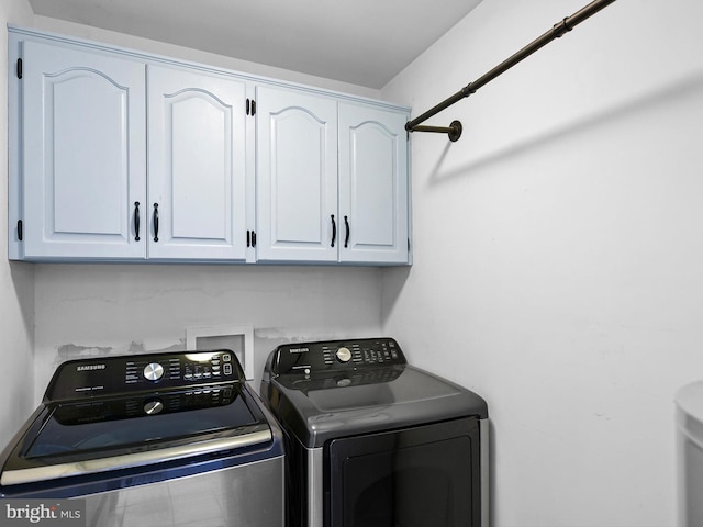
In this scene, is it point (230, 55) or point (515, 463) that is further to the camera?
point (230, 55)

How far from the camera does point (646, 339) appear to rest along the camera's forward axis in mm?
1011

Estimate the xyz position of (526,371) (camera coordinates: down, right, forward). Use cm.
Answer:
(37, 61, 136)

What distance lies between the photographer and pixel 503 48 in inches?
57.6

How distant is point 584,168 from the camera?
1.16 meters

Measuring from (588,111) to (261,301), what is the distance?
160 centimetres

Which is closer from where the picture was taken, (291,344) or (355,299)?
(291,344)

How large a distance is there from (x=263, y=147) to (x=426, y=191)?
79 cm

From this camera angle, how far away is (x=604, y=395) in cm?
111

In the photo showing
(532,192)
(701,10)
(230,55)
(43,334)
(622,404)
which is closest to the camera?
(701,10)

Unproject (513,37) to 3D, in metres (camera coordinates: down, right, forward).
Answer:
(-0.82, 0.59, 1.42)

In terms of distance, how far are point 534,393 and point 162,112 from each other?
5.63 feet

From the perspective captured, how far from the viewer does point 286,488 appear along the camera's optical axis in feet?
3.98

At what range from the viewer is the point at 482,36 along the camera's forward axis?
61.6 inches

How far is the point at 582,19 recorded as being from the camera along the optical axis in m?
0.93

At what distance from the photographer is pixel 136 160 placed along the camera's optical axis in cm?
150

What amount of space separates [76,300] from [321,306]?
1.14 m

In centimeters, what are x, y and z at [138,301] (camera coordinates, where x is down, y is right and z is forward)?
(17, -98, 181)

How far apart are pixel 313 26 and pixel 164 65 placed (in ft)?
2.14

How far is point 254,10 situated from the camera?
1.62 metres

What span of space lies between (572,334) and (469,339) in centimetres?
48

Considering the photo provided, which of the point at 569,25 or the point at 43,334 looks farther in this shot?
the point at 43,334

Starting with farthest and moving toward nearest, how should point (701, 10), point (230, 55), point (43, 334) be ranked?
point (230, 55), point (43, 334), point (701, 10)
